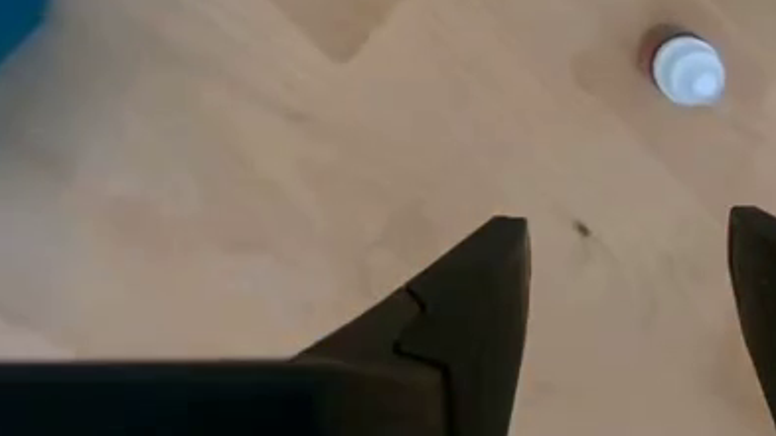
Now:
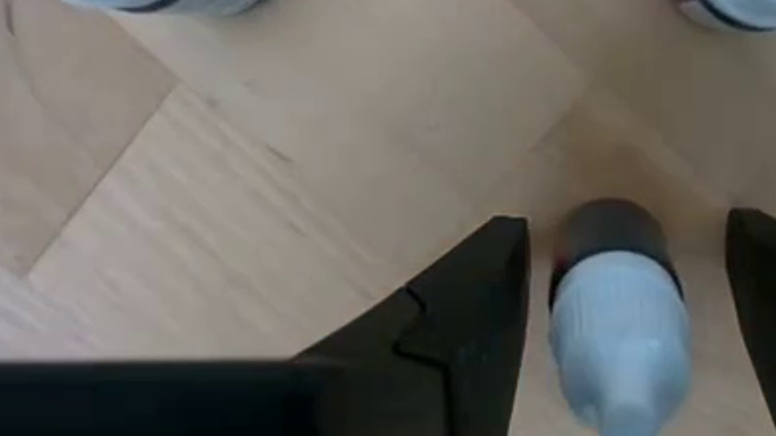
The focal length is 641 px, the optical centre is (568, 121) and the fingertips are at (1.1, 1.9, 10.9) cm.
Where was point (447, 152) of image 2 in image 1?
[593, 0]
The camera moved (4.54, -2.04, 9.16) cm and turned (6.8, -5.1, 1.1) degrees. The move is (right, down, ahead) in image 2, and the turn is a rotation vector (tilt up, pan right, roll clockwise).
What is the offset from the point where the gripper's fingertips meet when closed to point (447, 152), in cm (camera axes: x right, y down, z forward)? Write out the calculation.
Match in image 1: (593, 0)
Lens distortion: small
With the camera's turn undone = (593, 0) rotated by (-6.8, 5.1, -1.1) degrees = (648, 76)
Shift in x = 648 - 447 = 201 px
Pixels from centre = 648 - 568 = 80 px
Depth = (focal length · move right - pixels from centre · move ahead) / shift = (641 · 4.54 - 80 · 9.16) / 201 = (2910.14 - 732.8) / 201 = 2177.34 / 201 = 10.8 cm
Right of the camera = (x - centre x) · depth / focal length = (447 - 568) · 10.8 / 641 = -2.0 cm
Down from the camera = (y - centre y) · depth / focal length = (152 - 121) · 10.8 / 641 = 0.5 cm
Offset = (right, down, depth) - fingertips = (-2.0, 0.5, 10.8) - (1.1, 1.9, 10.9) = (-3.1, -1.4, -0.1) cm
Is that point where the fingertips would close? maybe
